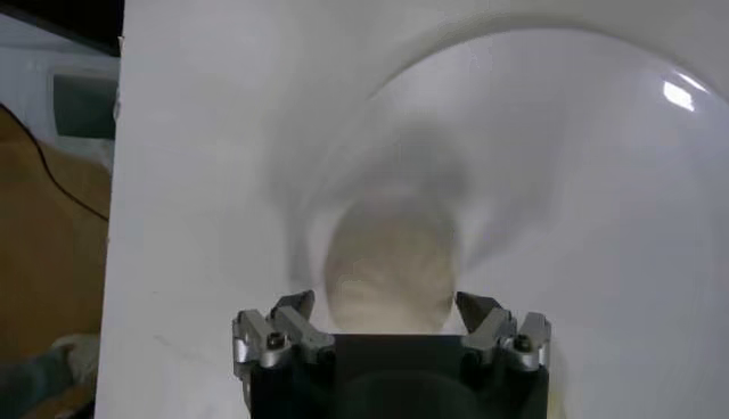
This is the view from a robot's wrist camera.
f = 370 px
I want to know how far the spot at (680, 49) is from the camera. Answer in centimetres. roughly 24.4 cm
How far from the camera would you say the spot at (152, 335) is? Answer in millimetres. roughly 263 mm
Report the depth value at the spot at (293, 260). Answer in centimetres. roughly 23.1 cm
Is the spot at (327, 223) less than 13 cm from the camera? no
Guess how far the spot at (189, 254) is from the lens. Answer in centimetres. roughly 26.0 cm
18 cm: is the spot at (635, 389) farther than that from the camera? yes
